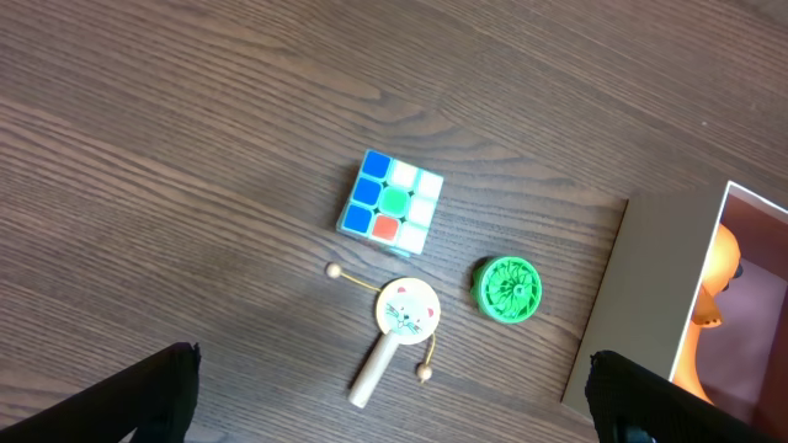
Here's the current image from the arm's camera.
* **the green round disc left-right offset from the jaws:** 87 millimetres to the right
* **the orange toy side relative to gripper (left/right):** right
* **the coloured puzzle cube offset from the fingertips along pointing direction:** 171 millimetres
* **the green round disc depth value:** 310 millimetres
